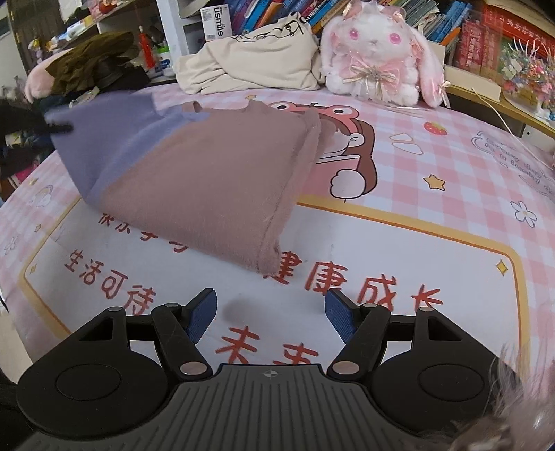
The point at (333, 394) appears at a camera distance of 1.9 inches.
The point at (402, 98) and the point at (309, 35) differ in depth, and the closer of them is the point at (402, 98).
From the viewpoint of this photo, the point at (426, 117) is 12.6 inches away.
